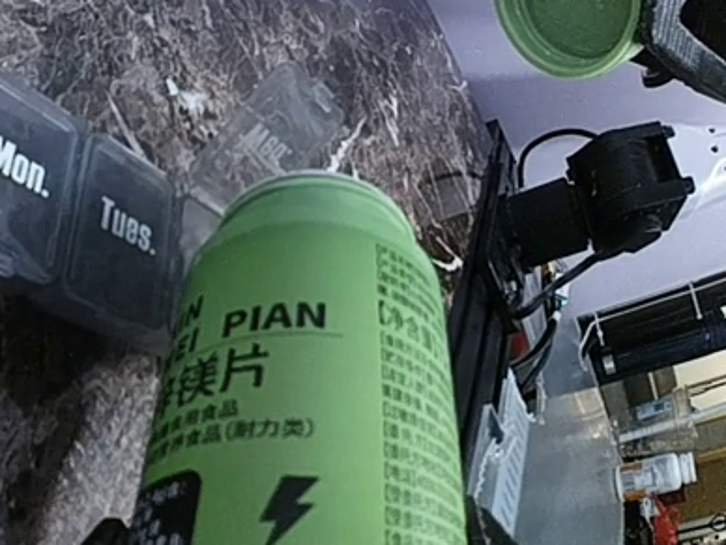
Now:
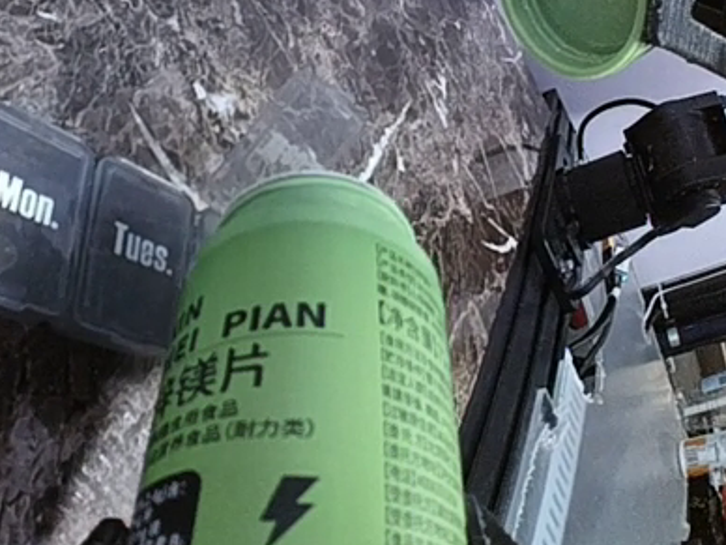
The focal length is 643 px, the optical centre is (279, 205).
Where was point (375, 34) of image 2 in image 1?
[333, 51]
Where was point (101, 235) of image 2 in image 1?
[89, 209]
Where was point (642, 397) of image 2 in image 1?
[580, 421]
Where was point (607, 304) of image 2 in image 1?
[547, 328]
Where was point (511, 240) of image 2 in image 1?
[457, 259]
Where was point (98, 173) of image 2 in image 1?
[86, 148]
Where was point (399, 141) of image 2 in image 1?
[354, 154]
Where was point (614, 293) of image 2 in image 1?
[555, 316]
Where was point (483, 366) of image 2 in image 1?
hidden
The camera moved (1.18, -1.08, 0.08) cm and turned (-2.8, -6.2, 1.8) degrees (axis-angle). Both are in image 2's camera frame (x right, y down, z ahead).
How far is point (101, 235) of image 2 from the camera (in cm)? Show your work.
Same point in image 1: (89, 209)
Lens distortion: small
With the camera's turn undone = (89, 209) rotated by (2.8, 6.2, -1.8) degrees = (162, 183)
Disparity in x = 162 - 101 = 61 px
Pixels from centre = 162 - 279 = -117 px
Depth = (focal length * move right - pixels from centre * move ahead) / disparity = (643 * 1.18 - (-117) * 0.08) / 61 = (758.74 - (-9.36)) / 61 = 768.1 / 61 = 12.6 cm
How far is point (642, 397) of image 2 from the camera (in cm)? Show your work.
Same point in image 1: (580, 421)
Lens distortion: too large to triangulate
Depth ~ 56.0 cm
